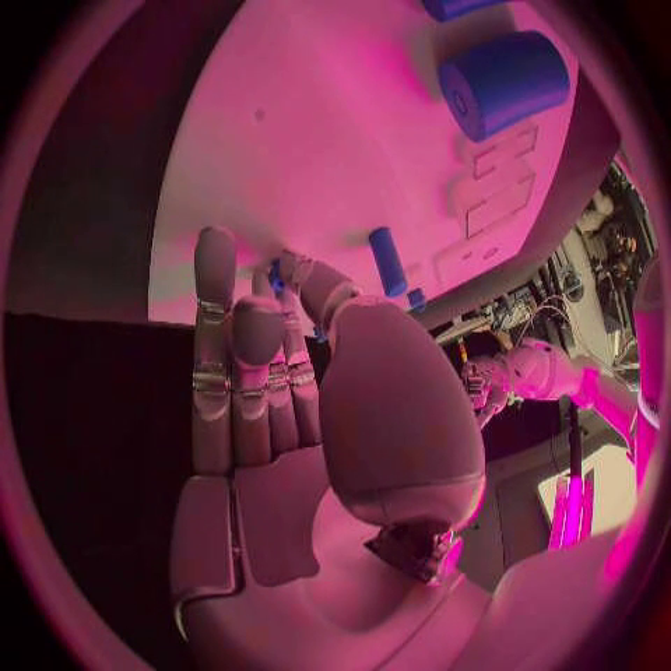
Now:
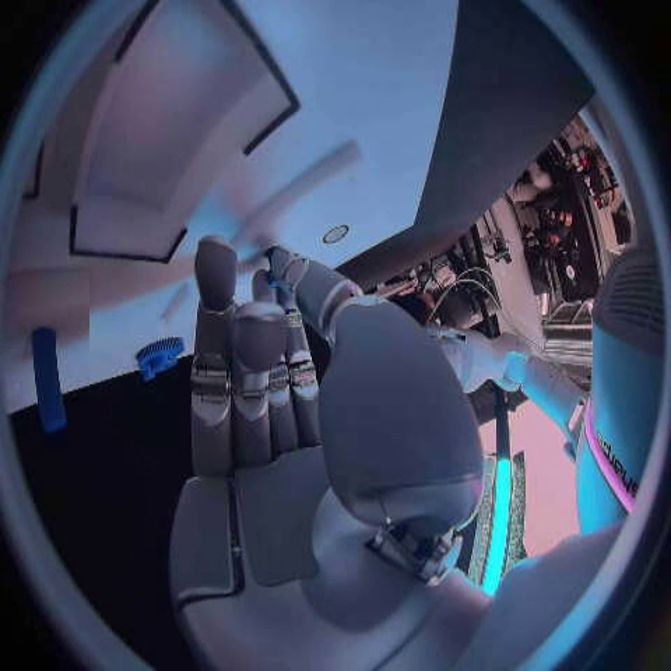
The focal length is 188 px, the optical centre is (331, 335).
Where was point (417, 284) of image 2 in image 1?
[493, 321]
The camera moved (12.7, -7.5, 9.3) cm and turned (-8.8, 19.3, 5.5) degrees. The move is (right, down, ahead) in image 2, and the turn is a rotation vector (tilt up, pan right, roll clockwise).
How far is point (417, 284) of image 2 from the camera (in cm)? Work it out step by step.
In image 1: (493, 321)
Lens distortion: too large to triangulate
Depth ≈ 141.2 cm
